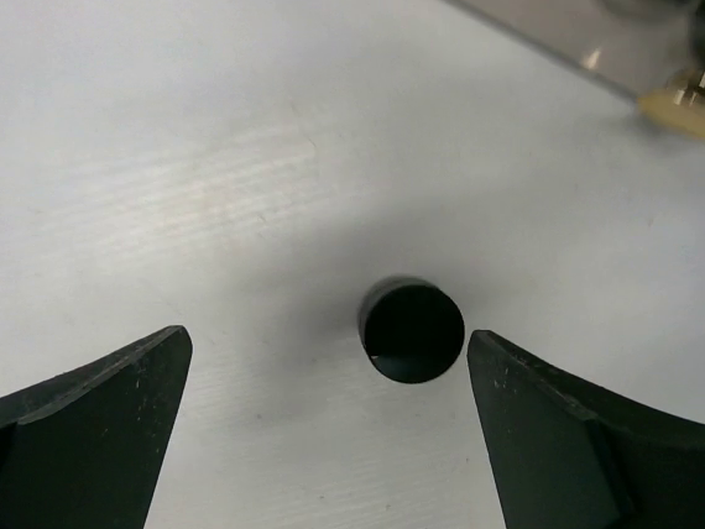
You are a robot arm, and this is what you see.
What is the depth value of pixel (433, 148)? In cm, please.
22.7
What is the depth value of pixel (328, 284)? In cm, please.
23.0
What is the depth value of pixel (308, 475)? In cm, please.
23.9
What is the depth value of pixel (273, 53)? In cm, please.
21.7
What is the depth value of pixel (489, 101)? In cm, please.
22.7
What is the depth value of pixel (376, 525)? In cm, please.
24.5
